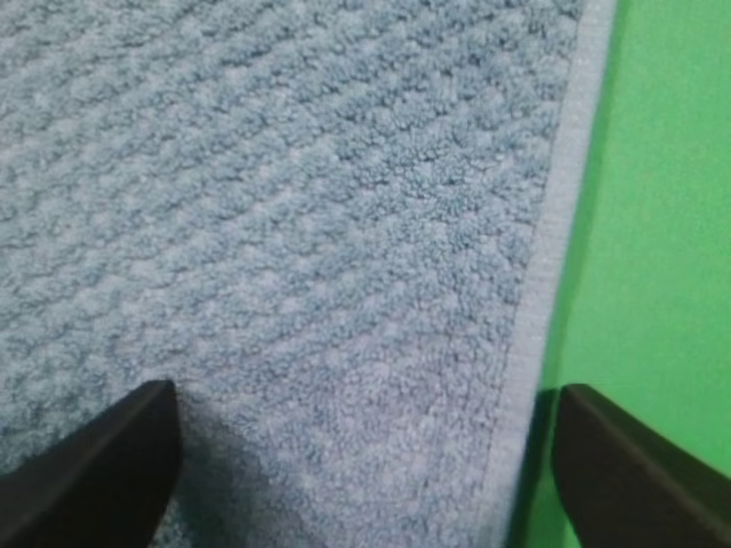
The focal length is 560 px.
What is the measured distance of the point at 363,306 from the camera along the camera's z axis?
0.413 ft

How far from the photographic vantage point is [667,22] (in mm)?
126

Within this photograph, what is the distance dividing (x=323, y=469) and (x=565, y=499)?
0.166 ft

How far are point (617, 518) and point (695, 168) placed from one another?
7.7 centimetres

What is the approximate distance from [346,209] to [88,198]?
0.058 meters

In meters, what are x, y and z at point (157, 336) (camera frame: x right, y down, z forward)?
(-0.046, 0.017, 0.126)

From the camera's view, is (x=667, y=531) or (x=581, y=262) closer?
(x=667, y=531)

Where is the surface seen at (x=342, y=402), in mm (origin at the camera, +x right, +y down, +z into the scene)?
(-5, 32, 126)

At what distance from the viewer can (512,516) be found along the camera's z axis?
12.6cm

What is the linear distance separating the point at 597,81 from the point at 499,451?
8.4 centimetres

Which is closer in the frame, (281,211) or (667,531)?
(667,531)

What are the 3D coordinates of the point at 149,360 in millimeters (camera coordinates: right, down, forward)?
(-48, 22, 126)

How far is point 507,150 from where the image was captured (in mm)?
125

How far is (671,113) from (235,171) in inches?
3.84

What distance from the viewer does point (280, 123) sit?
127mm

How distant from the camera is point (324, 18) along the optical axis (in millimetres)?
127

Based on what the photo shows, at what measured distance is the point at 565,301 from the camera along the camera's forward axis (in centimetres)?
12.6

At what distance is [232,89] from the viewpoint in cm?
12.7

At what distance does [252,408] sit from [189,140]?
0.202 ft

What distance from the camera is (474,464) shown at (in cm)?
12.5
